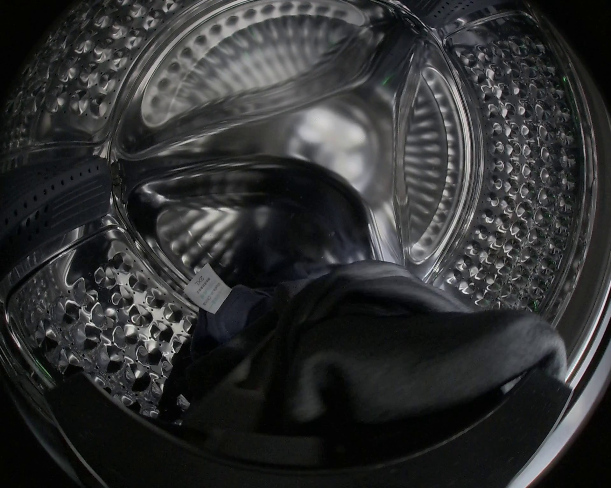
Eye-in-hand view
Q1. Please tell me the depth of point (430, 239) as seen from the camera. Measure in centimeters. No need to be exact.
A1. Maybe 22 cm.

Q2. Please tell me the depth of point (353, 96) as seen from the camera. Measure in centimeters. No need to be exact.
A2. Maybe 10 cm.

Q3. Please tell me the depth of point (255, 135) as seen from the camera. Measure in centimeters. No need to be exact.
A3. Maybe 12 cm.

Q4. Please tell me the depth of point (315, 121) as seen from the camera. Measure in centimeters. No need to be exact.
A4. Maybe 11 cm.

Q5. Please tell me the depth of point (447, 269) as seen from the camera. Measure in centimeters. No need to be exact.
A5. Maybe 22 cm.

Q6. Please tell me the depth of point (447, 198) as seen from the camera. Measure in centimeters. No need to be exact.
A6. Maybe 21 cm.

